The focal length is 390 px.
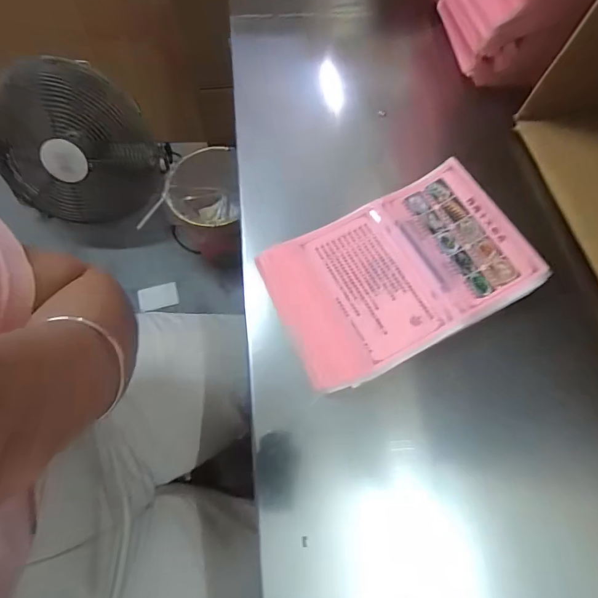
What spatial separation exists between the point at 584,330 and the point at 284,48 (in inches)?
19.04

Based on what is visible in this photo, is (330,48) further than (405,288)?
Yes

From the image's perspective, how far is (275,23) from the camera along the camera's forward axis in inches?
17.90

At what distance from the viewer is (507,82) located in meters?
0.409

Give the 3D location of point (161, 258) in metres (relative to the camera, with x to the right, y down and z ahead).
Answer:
(-0.377, -0.114, 1.067)

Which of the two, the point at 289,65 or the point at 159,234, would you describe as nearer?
the point at 289,65

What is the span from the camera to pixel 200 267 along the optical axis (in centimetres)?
108.6

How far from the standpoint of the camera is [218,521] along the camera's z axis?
17.92 inches

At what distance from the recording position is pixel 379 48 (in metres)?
0.510

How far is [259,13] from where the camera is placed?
0.441 m

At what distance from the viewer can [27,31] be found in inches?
36.65

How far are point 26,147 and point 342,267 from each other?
2.819 feet

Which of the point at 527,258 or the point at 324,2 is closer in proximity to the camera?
the point at 527,258

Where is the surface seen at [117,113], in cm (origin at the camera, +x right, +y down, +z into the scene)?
(-41.3, -42.2, 87.0)

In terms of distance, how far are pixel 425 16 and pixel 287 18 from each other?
0.558 feet

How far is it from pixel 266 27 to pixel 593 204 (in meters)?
0.405

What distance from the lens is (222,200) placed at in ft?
3.359

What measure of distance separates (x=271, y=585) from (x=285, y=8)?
687 mm

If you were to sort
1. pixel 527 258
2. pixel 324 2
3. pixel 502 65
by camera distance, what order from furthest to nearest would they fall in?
pixel 324 2 → pixel 502 65 → pixel 527 258

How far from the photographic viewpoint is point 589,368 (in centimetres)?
42.7

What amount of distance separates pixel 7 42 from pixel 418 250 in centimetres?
120.2

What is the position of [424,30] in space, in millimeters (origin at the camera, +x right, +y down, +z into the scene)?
(158, -339, 491)

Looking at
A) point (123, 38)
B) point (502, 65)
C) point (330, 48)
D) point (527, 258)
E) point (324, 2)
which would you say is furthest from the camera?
point (123, 38)
